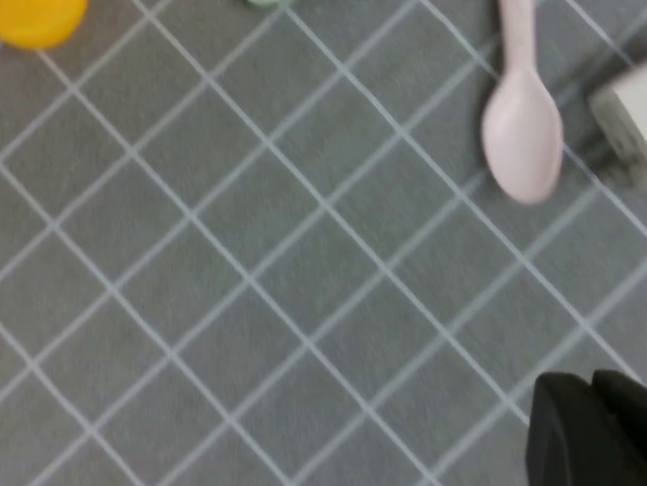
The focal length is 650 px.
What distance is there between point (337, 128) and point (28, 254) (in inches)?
5.91

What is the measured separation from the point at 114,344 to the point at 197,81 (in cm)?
12.5

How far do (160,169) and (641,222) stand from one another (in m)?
0.22

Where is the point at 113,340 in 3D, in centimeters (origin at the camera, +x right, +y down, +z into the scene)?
(-9.4, 4.4, 29.4)

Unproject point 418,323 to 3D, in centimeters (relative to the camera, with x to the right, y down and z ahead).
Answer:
(4.3, 3.6, 29.3)

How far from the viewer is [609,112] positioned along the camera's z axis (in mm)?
283

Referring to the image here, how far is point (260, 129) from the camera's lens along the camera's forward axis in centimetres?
29.7

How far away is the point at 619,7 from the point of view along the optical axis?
30.0 centimetres

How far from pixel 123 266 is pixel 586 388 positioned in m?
0.23

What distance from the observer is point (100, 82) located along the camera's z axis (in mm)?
303

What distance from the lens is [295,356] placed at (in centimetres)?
29.3

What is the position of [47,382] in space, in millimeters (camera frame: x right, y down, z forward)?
(-123, 62, 292)

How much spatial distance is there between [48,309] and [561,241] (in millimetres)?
232

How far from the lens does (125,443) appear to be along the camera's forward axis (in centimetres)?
29.1

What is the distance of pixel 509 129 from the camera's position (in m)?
0.29

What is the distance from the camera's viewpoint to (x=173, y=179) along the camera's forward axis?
0.30 metres

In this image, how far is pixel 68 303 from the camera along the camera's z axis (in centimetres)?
29.5

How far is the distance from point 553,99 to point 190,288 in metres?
0.18
